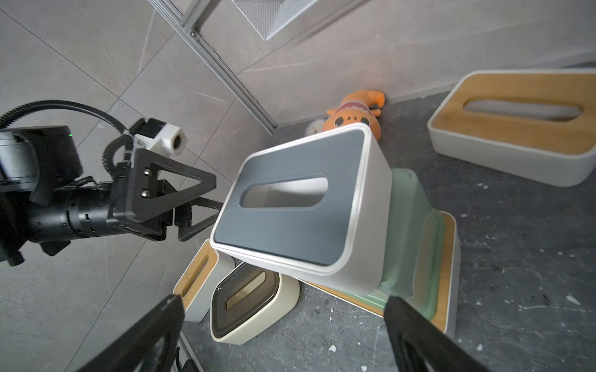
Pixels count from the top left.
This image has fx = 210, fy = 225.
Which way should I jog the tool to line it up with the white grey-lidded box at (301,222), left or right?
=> right
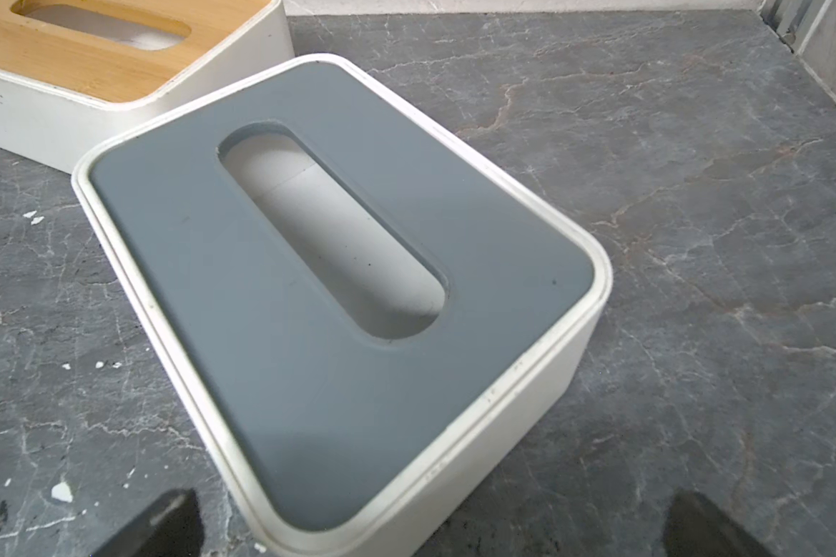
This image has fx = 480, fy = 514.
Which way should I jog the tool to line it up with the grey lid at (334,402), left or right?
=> left
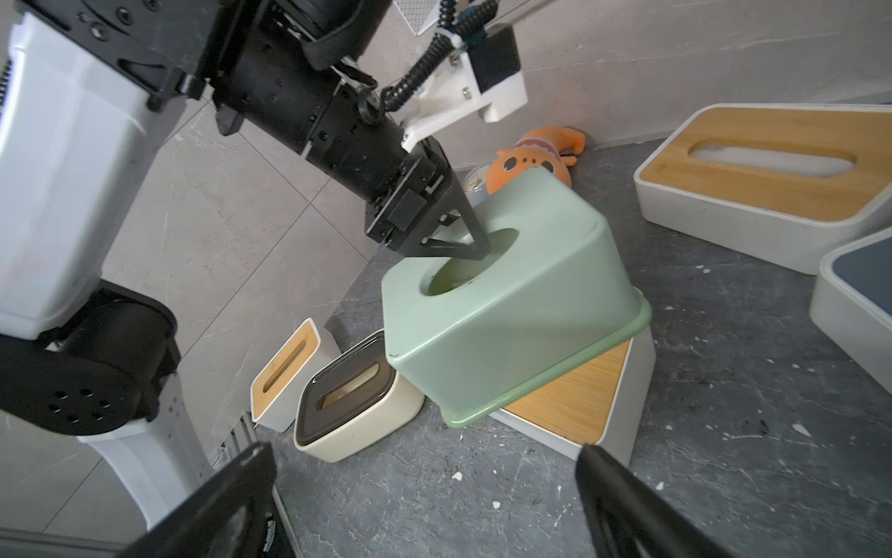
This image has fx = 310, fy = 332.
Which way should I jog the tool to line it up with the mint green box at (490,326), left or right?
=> right
